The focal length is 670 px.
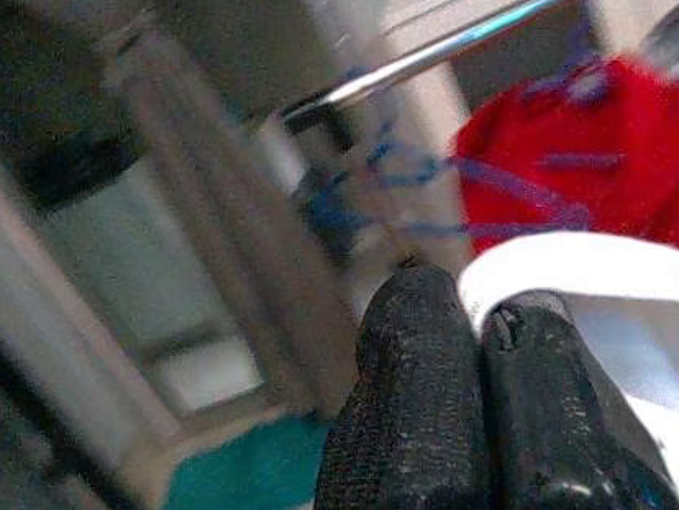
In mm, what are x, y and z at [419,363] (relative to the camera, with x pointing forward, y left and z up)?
(68, -8, -11)

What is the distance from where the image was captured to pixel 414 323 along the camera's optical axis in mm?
74

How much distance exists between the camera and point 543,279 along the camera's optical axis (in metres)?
0.086

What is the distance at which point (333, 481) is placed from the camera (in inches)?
2.53

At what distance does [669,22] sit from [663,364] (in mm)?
658

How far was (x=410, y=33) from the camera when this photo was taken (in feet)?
3.117

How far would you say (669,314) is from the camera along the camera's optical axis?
0.297 ft

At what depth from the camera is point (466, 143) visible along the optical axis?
0.682 metres

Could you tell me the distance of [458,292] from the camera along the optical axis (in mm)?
83

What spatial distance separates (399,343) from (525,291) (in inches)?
0.86

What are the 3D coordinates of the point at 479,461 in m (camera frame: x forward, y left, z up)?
(0.060, -0.013, -0.019)

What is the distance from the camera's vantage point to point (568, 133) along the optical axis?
1.925 ft

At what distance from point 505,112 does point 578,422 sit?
597 mm

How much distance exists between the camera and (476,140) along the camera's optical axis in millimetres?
670

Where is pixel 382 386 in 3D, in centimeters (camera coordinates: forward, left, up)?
(6.7, -0.5, -1.3)
